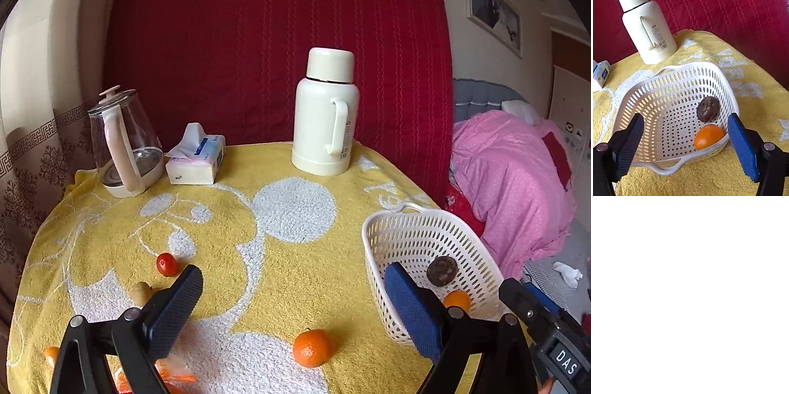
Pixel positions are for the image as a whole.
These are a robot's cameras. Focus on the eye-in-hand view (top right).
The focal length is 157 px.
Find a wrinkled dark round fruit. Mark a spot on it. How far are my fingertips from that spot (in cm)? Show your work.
Where the fingertips would meet: at (685, 119), depth ≈ 12.9 cm
Wrinkled dark round fruit: at (707, 109), depth ≈ 22.2 cm
Ahead = object depth − fingertip depth = 22.2 − 12.9 = 9.3 cm
Right of the fingertips ≈ 3.3 cm
Down from the fingertips ≈ 1.2 cm
Total distance = √(ahead² + right² + down²) = √(9.3² + 3.3² + 1.2²) = 9.9 cm
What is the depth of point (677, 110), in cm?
28.3
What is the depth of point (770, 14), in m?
0.897
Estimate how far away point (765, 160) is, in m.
0.067
